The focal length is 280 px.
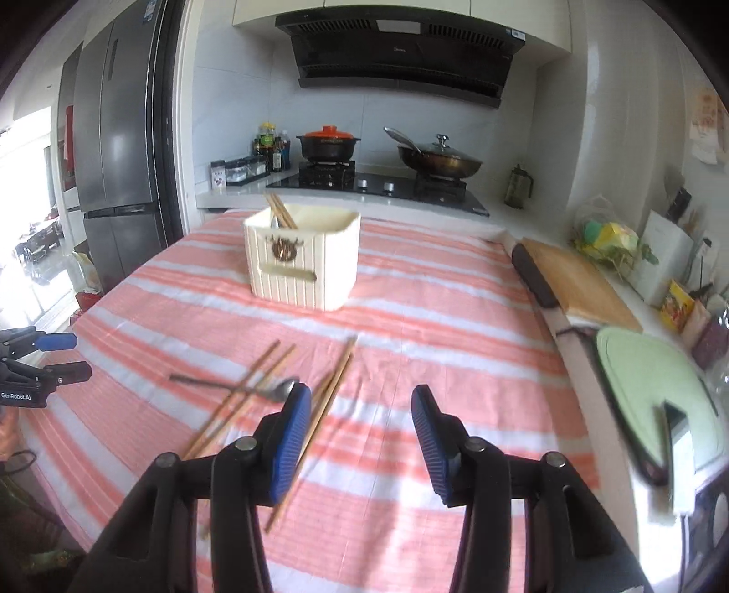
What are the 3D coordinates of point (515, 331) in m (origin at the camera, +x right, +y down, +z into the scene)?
(0.259, 0.027, 0.414)

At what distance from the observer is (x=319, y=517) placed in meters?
0.193

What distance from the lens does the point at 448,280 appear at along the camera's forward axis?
522 millimetres

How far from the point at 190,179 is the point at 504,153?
1309 millimetres

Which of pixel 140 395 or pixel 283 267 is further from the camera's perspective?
pixel 283 267

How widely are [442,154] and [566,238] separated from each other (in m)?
0.500

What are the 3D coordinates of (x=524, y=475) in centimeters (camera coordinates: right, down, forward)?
(5.0, 4.9, 6.4)

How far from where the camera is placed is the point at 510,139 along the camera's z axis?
0.963 meters

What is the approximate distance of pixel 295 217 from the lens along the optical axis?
46.9 centimetres

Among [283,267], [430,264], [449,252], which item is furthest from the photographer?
[449,252]

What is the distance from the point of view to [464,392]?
1.032ft

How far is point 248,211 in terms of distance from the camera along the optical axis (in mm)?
793

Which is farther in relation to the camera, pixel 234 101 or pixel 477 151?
pixel 477 151

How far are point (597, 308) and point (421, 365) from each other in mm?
344

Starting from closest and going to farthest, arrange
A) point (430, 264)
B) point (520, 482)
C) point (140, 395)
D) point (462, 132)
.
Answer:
1. point (520, 482)
2. point (140, 395)
3. point (430, 264)
4. point (462, 132)

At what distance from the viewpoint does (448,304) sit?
45.6 cm

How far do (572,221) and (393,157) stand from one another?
835 mm

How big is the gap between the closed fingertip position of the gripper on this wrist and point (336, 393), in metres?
0.186

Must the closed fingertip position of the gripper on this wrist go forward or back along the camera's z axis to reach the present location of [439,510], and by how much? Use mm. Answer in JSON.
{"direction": "forward", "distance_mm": 72}

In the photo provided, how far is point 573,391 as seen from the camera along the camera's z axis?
1.007ft

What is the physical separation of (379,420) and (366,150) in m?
1.244

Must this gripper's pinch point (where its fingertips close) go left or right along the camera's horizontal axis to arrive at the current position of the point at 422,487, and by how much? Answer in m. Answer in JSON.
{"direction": "right", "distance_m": 0.056}

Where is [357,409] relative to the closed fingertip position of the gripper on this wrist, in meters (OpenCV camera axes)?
(-0.004, 0.065, 0.161)

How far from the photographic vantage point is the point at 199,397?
27.7 cm

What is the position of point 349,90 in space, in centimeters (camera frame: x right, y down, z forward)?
(-4.8, -104.0, 98.4)

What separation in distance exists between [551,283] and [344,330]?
38.6 centimetres

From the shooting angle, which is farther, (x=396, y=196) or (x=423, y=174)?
(x=423, y=174)
